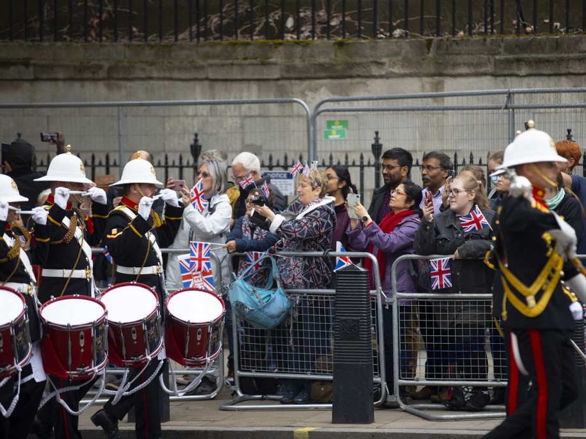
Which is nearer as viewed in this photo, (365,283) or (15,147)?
(365,283)

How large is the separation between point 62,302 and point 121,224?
124 cm

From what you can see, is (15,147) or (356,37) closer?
(15,147)

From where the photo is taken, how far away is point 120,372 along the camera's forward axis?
1842 centimetres

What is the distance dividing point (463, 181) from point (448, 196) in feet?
2.62

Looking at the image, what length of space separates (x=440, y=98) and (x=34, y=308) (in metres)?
9.40

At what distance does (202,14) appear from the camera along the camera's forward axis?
90.5 feet

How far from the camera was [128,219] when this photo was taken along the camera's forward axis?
15095mm

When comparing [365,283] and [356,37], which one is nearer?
[365,283]

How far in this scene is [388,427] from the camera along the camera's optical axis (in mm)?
14980

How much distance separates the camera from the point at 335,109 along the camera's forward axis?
2125 cm

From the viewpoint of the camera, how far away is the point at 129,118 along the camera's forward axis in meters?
23.8

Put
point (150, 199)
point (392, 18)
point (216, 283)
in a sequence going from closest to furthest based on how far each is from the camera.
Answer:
point (150, 199) → point (216, 283) → point (392, 18)

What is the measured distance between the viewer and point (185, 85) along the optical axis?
26.2 metres

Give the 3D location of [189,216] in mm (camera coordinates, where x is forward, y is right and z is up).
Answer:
(17507, -901, 25)

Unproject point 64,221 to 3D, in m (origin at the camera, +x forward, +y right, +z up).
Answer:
(14.79, -1.67, -0.02)

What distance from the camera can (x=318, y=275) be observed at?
16.9 meters

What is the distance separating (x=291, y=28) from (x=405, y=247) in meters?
10.5

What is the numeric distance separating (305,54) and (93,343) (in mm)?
12488

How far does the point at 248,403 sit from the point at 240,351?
20.2 inches

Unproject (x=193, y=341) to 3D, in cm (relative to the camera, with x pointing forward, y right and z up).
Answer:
(1465, -73, -89)

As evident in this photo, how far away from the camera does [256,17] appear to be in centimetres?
2702

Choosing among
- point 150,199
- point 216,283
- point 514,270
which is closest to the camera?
point 514,270
